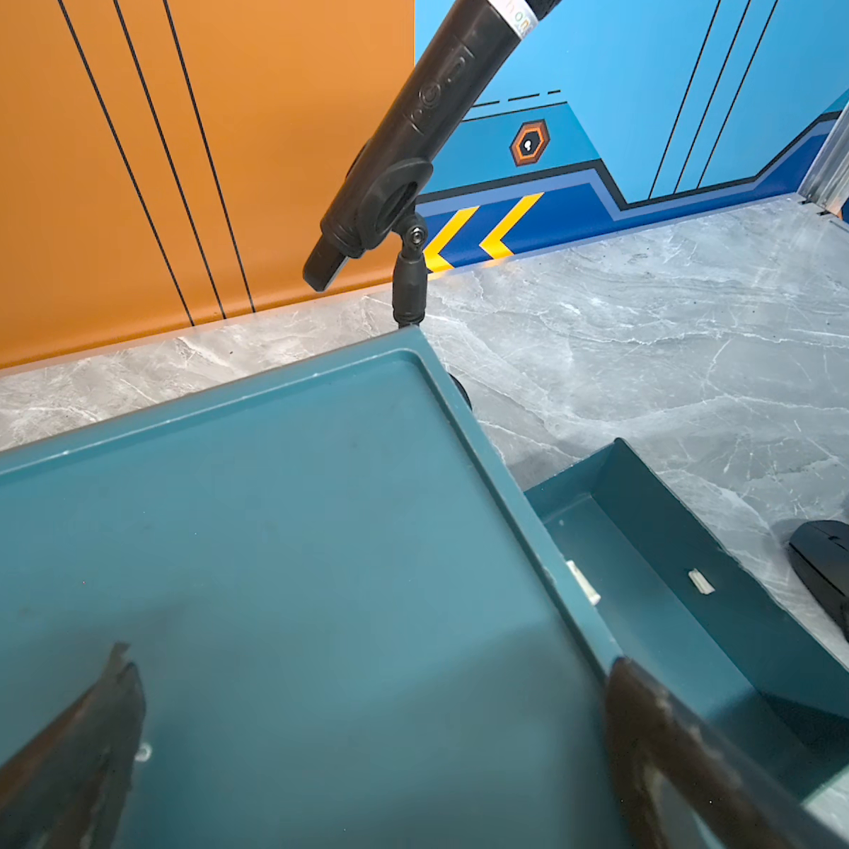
Is the black mouse at (842,564) left or right of the gripper, and by how much, in cm?
=> Right by 30.6cm
Depth reading at the black mouse at (842,564), in cm?
=> 31.2cm
